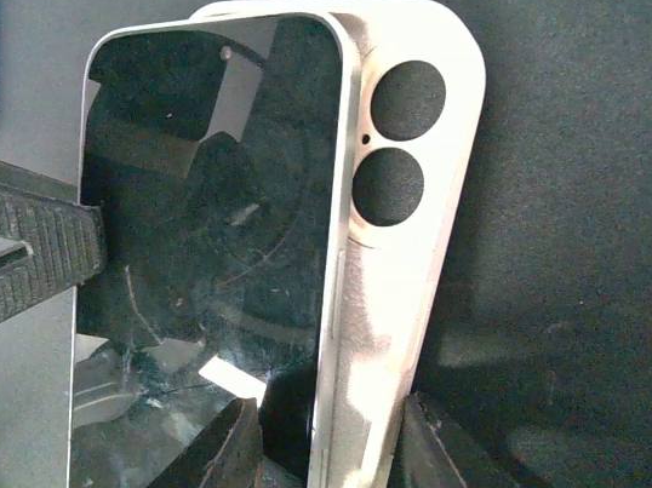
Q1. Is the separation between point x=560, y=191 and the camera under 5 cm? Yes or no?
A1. no

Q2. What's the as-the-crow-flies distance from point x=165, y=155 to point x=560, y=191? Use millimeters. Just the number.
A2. 81

